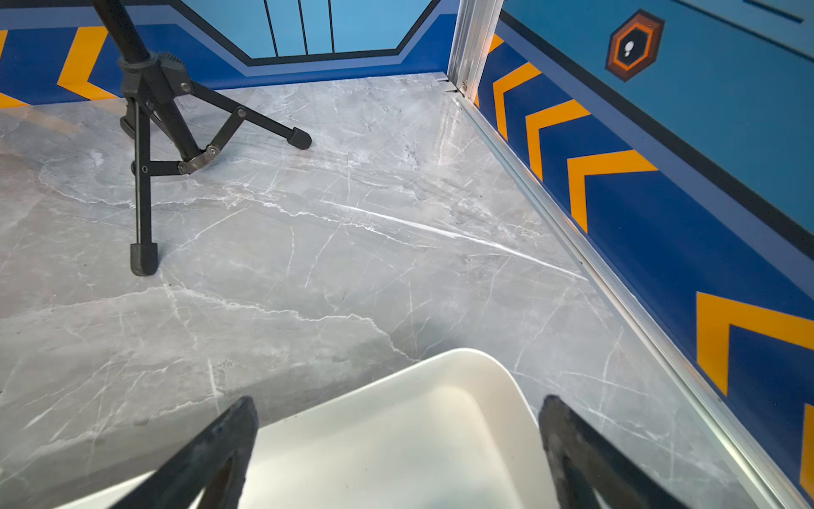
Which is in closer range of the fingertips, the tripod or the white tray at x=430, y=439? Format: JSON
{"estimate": "white tray"}
